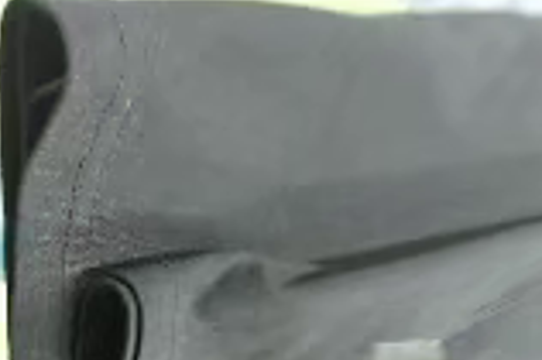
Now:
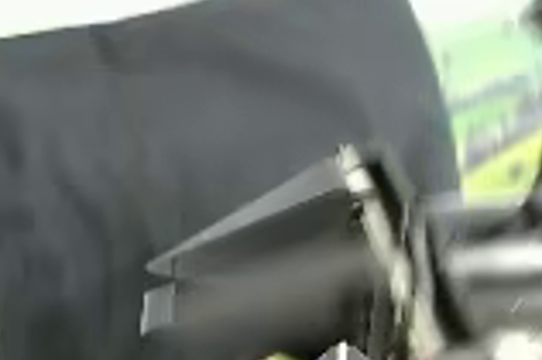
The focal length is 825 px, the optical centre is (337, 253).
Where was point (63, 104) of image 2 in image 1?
[390, 142]
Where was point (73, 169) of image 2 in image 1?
[370, 226]
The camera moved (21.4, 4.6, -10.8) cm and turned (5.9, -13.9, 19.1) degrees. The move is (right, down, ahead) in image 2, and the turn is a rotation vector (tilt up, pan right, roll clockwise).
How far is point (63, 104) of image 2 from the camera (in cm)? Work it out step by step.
In image 1: (390, 142)
Lens distortion: small
With the camera's turn undone = (390, 142) rotated by (-5.9, 13.9, -19.1) degrees = (566, 178)
Disparity in x = 566 − 63 = 503 px
Pixels from centre = 566 − 337 = 229 px
Depth = (focal length × move right − pixels from centre × move ahead) / disparity = (825 × 21.4 − 229 × (-10.8)) / 503 = (17655 − (-2473.2)) / 503 = 20128.2 / 503 = 40.0 cm
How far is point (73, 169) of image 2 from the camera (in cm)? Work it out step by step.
In image 1: (370, 226)
Lens distortion: small
With the camera's turn undone = (370, 226) rotated by (-5.9, 13.9, -19.1) degrees = (576, 267)
Disparity in x = 576 − 73 = 503 px
Pixels from centre = 576 − 337 = 239 px
Depth = (focal length × move right − pixels from centre × move ahead) / disparity = (825 × 21.4 − 239 × (-10.8)) / 503 = (17655 − (-2581.2)) / 503 = 20236.2 / 503 = 40.2 cm
